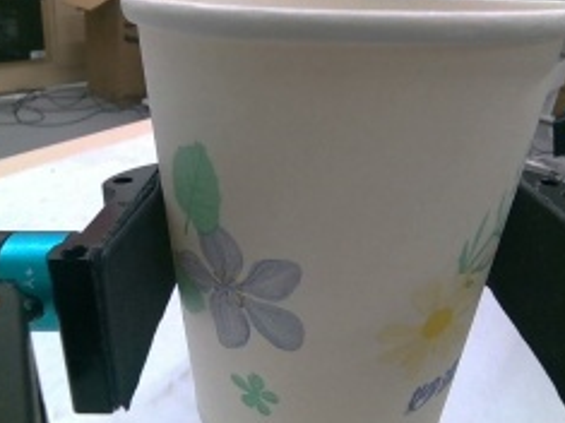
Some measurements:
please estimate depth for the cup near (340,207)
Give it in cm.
6.9

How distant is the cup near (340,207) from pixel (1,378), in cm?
4.3

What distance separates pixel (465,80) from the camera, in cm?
6.2

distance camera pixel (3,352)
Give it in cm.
5.9

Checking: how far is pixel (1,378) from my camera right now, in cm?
5.5

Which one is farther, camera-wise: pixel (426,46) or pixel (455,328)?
pixel (455,328)

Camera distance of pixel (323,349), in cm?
8.0

